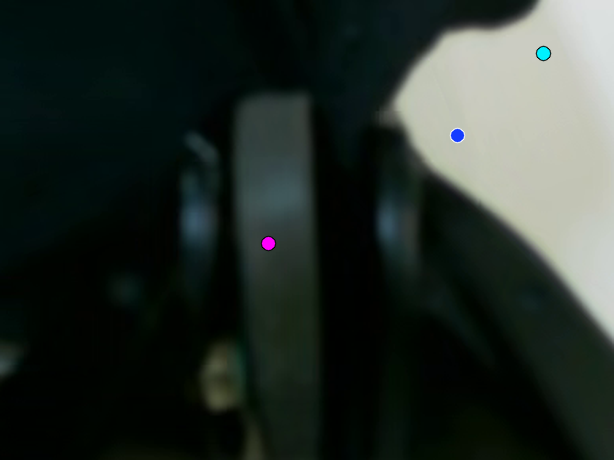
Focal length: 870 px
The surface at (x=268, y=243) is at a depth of 9.7 centimetres.
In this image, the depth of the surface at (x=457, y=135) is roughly 16.7 centimetres.
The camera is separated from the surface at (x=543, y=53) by 16.7 centimetres.
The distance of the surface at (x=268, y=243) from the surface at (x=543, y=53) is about 9.4 centimetres.
